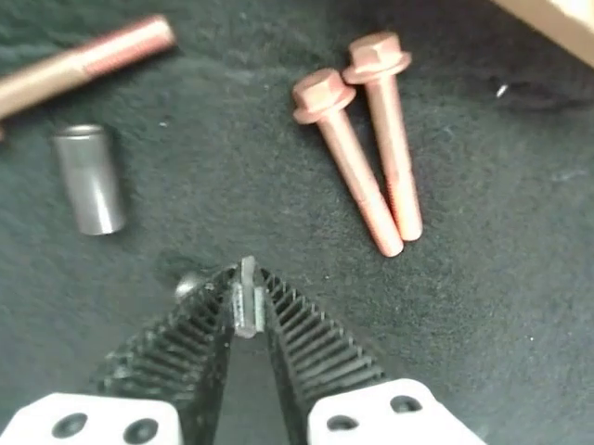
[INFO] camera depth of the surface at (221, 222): 15 cm
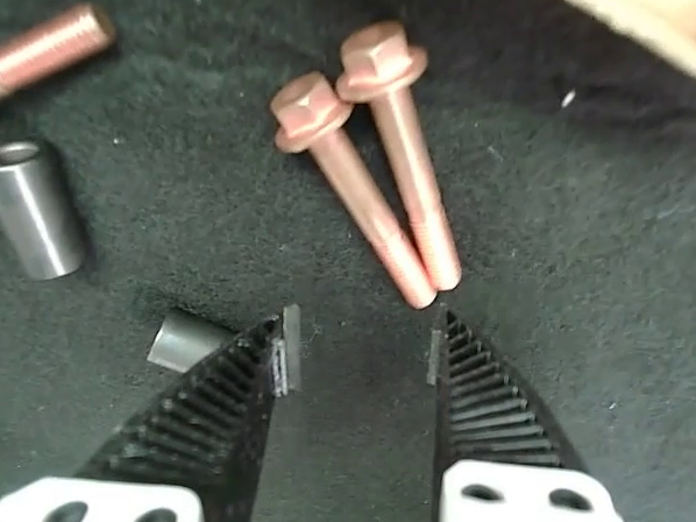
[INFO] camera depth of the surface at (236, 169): 13 cm
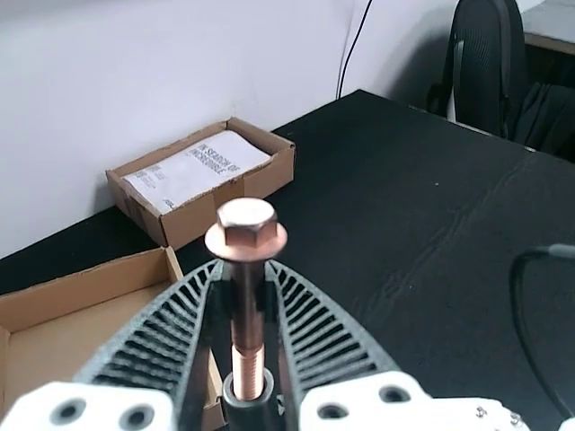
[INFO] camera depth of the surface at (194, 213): 45 cm
